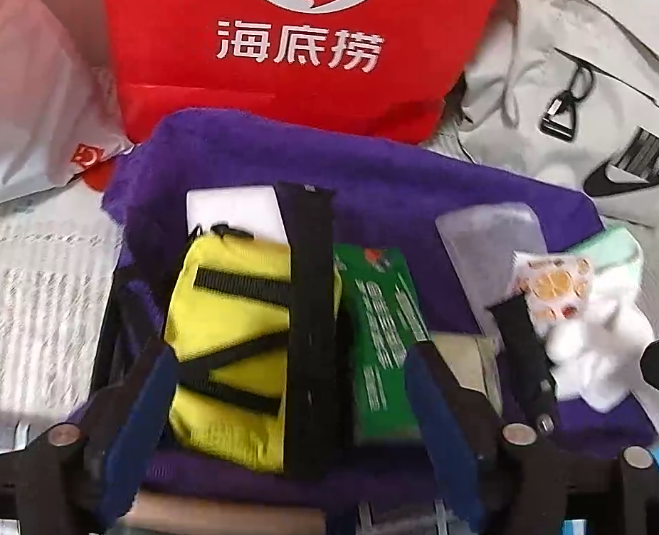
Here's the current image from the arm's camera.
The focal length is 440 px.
What's the distance from my viewpoint to the white sponge seen at (228,208)? Reply in plain English.
=> The estimated depth of the white sponge seen at (228,208) from the camera is 0.228 meters.
Does the green packet seen at (381,333) appear closer to the camera than the purple towel seen at (370,169) in this picture? Yes or no?
=> Yes
How far into the scene is the yellow pouch seen at (228,311), counting from the camera? Reply in plain English.
=> The picture puts the yellow pouch seen at (228,311) at a depth of 0.192 meters.
